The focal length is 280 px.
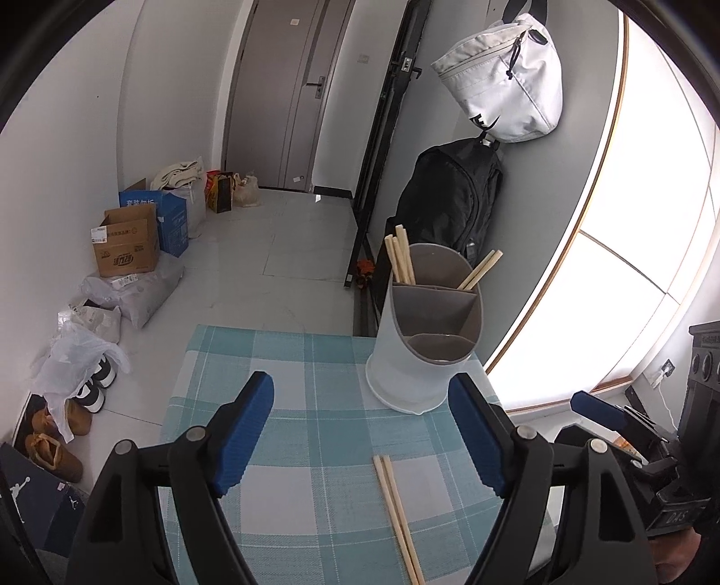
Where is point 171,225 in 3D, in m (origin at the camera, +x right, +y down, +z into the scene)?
(-0.852, -0.370, 1.010)

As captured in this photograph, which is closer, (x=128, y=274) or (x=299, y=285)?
(x=128, y=274)

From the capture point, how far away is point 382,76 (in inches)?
66.72

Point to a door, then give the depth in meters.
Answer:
(288,90), 1.723 meters

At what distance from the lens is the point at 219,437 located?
0.069m

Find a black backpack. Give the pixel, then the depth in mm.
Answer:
(450, 198), 455 mm

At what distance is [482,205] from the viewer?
1.518ft

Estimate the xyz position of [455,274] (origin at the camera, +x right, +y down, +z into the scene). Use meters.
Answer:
(0.114, -0.039, 0.316)

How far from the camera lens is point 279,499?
210 millimetres

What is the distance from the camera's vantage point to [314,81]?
5.569 ft

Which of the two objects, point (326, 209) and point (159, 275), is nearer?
point (159, 275)

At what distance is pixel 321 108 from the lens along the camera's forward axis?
186.6 cm

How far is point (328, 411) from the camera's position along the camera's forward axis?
1.007 feet

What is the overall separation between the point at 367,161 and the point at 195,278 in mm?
1582

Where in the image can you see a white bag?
(504, 77)

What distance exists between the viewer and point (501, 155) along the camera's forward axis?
1.546ft

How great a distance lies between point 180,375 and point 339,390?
20.2 cm

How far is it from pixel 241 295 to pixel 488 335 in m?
0.926

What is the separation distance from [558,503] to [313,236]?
1808mm

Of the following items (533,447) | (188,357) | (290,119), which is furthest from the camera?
(290,119)
